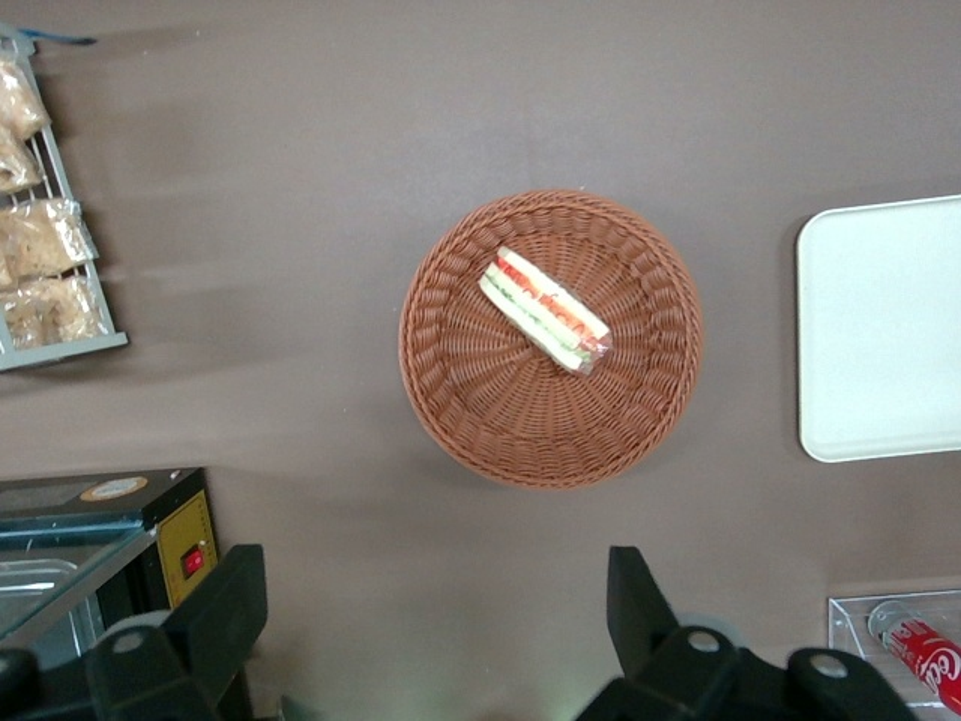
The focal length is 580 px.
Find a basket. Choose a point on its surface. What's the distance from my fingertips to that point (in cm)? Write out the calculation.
Where the fingertips would meet: pixel (441, 555), depth ≈ 16.3 cm
Basket: pixel (452, 413), depth ≈ 60.5 cm
Ahead = object depth − fingertip depth = 60.5 − 16.3 = 44.2 cm
Right of the fingertips ≈ -2.1 cm
Down from the fingertips ≈ -0.5 cm
Straight-line distance = √(ahead² + right² + down²) = √(44.2² + (-2.1)² + (-0.5)²) = 44.3 cm
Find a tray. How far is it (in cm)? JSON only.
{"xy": [886, 332], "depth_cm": 60.4}
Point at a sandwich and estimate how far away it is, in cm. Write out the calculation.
Pixel: (544, 311)
Opposite edges: (525, 332), (562, 289)
Size in pixels = √((562 − 525)² + (332 − 289)²) = 57 px
Actual size ≈ 5.0 cm
Distance from the camera = focal length × actual size ÷ size in pixels = 580 × 5.0 ÷ 57 = 50.9 cm
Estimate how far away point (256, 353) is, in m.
0.632
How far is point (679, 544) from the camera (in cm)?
65.8
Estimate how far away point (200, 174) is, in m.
0.599
